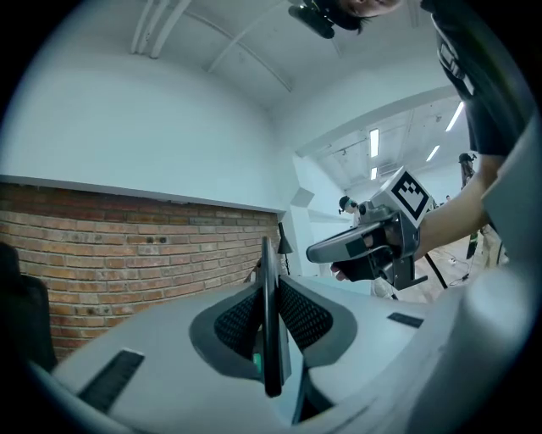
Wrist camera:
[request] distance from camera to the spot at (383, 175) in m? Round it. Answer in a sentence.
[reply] The spot at (383, 175) sits about 4.3 m away.
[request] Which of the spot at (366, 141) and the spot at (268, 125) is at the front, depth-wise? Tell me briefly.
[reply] The spot at (268, 125), it seems.
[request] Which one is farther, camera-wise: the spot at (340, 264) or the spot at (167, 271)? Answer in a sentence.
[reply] That's the spot at (167, 271).
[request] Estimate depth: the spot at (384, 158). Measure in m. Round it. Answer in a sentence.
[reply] Its depth is about 3.4 m.
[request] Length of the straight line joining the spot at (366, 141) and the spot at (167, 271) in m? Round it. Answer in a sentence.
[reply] I get 4.4 m.
